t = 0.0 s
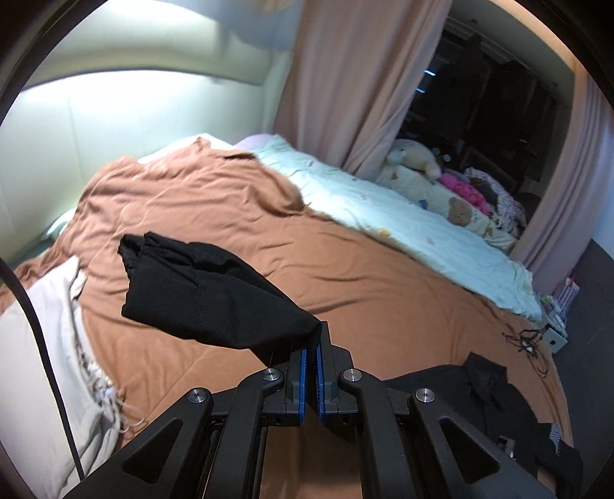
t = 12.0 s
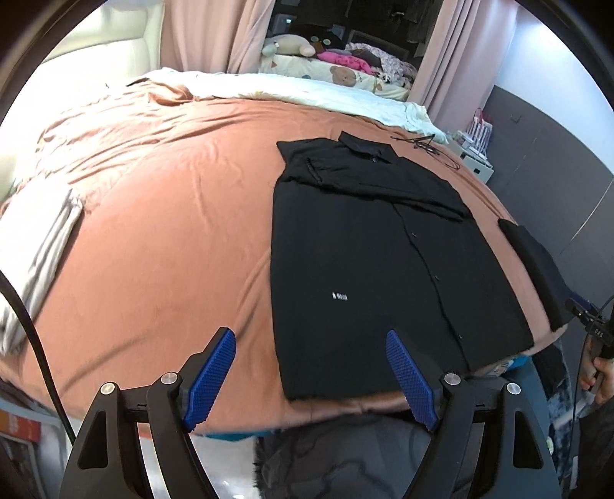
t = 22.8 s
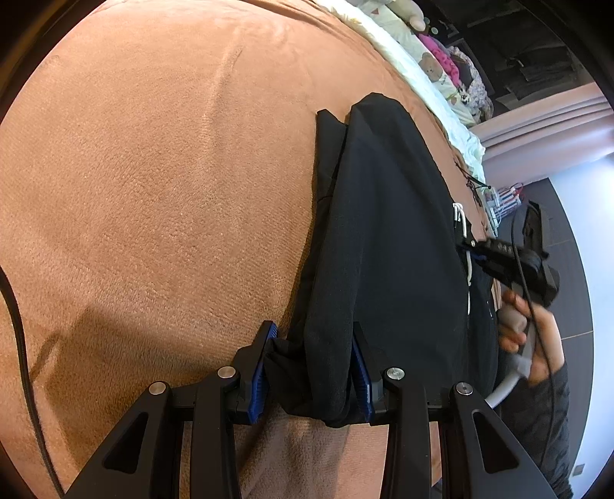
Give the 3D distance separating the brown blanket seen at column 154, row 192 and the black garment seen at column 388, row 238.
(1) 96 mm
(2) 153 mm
2
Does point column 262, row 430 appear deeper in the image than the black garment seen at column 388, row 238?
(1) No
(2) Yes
1
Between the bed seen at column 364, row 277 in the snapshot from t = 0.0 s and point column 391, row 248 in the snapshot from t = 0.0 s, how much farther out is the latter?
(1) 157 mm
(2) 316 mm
1
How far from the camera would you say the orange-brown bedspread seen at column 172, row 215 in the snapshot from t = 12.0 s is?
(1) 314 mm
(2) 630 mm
1
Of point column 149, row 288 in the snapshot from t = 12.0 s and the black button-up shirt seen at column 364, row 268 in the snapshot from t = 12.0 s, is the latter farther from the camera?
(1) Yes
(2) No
1
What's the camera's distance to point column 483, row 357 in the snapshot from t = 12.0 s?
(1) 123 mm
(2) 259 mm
2
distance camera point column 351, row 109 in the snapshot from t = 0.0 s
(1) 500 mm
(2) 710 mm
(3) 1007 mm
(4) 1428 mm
3
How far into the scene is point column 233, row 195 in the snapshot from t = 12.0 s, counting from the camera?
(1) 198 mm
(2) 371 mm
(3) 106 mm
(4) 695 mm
2
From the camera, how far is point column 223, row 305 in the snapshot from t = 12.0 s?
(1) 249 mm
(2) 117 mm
1
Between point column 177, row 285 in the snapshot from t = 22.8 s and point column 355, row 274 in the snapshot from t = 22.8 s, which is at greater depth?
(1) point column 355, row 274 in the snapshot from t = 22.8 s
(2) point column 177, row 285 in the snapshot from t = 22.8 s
1
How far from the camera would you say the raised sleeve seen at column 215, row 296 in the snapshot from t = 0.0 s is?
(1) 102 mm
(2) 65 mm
1
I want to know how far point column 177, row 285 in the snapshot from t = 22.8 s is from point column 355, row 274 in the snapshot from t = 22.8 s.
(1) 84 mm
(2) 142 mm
1
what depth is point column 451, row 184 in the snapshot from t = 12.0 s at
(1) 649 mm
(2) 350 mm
1
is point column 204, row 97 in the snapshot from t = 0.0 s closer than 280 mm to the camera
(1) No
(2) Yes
1
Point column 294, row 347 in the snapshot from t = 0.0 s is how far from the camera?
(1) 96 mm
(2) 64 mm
1
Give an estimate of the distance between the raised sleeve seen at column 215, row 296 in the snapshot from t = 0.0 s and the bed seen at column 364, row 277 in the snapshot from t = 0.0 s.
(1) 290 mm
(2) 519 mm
2
